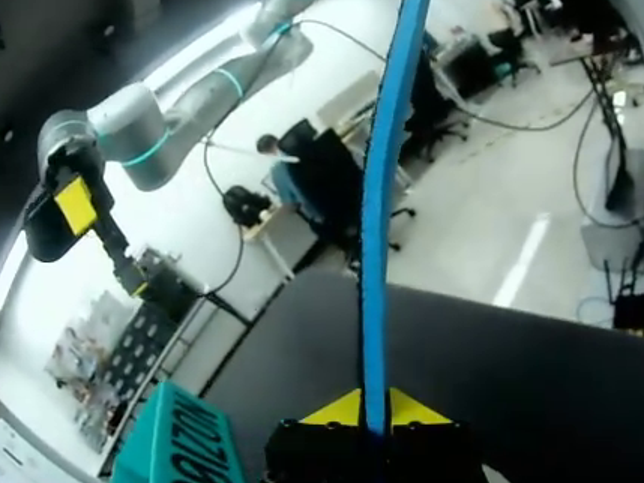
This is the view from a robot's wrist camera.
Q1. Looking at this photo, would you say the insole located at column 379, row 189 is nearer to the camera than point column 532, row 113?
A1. Yes

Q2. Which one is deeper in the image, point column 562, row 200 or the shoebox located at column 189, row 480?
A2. Point column 562, row 200

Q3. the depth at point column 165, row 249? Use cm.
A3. About 273.6 centimetres

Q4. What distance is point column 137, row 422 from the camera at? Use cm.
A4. About 51.6 centimetres

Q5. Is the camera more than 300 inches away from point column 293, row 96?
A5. No

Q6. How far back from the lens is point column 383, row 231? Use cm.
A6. About 8.8 centimetres

